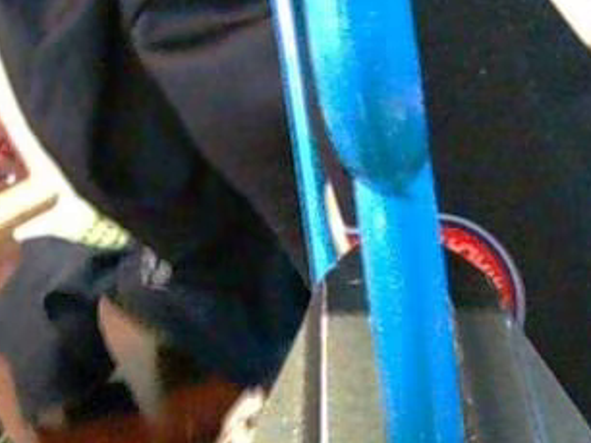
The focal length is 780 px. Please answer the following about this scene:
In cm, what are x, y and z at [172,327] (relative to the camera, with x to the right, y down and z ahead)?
(-7.1, 6.1, 46.9)

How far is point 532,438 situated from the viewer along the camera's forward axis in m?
0.071

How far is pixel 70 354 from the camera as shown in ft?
1.665

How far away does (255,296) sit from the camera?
45.1cm

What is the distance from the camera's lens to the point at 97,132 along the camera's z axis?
12.52 inches

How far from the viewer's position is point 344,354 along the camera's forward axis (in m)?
0.080

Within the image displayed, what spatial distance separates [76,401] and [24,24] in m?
0.298

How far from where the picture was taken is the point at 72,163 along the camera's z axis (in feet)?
1.062

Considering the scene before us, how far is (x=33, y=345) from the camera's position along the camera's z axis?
50.8 centimetres

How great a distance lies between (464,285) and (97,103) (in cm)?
25.1

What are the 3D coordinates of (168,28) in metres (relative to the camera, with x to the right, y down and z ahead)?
(-0.032, -0.050, 0.197)

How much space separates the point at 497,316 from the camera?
0.275ft

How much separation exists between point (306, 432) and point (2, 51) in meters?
0.295

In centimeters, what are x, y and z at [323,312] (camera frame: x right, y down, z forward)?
(0.3, 1.0, 8.6)

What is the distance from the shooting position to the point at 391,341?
61 millimetres
